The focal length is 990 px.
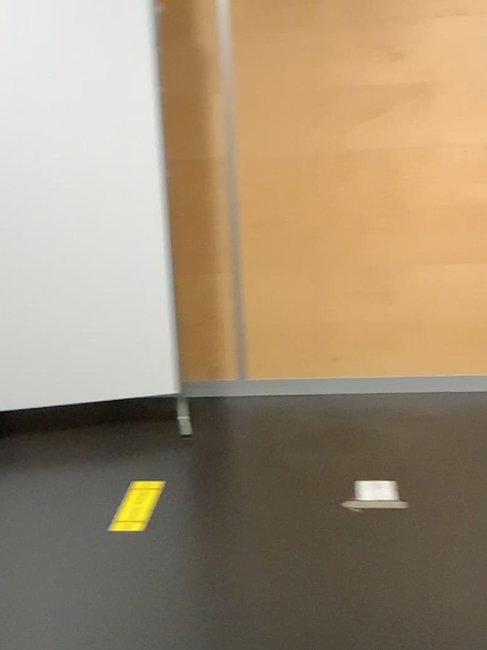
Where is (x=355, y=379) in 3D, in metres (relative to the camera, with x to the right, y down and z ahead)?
(0.50, 0.24, 4.43)

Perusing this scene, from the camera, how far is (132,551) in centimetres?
307

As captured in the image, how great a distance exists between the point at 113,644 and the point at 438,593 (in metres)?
0.91

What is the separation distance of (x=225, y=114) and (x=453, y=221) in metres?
1.06

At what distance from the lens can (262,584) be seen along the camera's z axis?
2.83 metres

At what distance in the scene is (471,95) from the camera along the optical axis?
407 cm

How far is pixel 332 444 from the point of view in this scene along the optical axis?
3835mm

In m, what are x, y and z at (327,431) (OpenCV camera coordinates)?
(0.34, 0.43, 3.98)

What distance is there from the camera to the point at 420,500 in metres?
3.31

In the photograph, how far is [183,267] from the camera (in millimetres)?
4357

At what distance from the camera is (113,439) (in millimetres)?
3992

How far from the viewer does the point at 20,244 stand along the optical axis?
3.89 m

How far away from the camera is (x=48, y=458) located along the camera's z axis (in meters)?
3.83

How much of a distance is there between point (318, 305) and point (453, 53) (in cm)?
116

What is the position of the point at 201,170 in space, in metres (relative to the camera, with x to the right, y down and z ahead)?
(-0.18, -0.66, 4.27)
